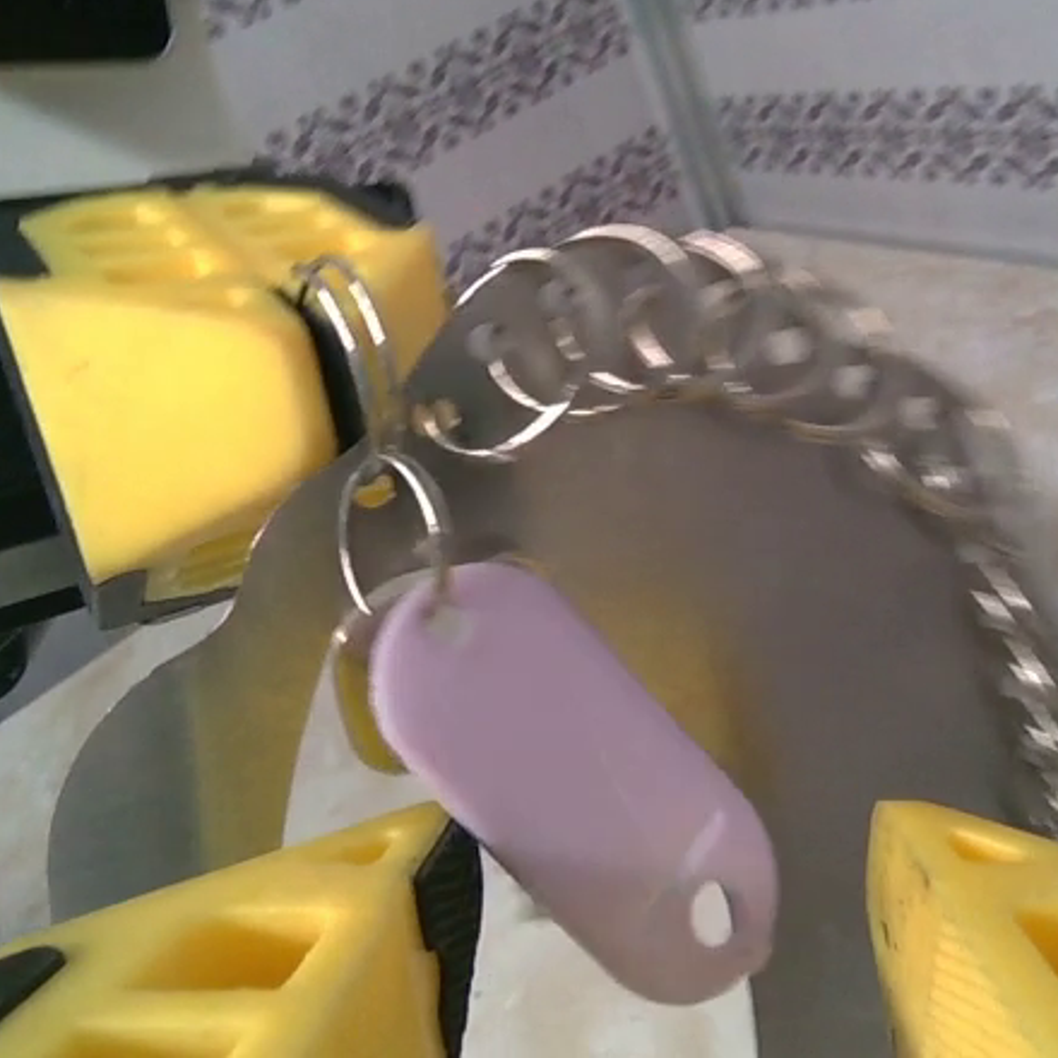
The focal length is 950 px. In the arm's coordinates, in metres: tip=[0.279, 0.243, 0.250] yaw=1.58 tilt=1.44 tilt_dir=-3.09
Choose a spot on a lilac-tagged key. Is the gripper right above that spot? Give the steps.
Lilac-tagged key: at (503, 698)
Spot straight below the gripper: (672, 848)
Error right in the image ≈ -0.010 m
Error up in the image ≈ 0.006 m
Image right, in the arm's axes = (cos(yaw), sin(yaw)) = (cos(1.58), sin(1.58)) = (-0.009, 1.000)
Image up, in the arm's axes = (-sin(yaw), cos(yaw)) = (-1.000, -0.009)
Move = error right × image right + error up × image up = -0.010 × (-0.009, 1.000) + 0.006 × (-1.000, -0.009) = (-0.006, -0.010) m
Target = tip + move = (0.279, 0.243) + (-0.006, -0.010) = (0.273, 0.233) m
Length of the move = √((-0.006)² + (-0.010)²) = 0.012 m
Lined up (within 0.02 m)? 0.012 < 0.02, so yes
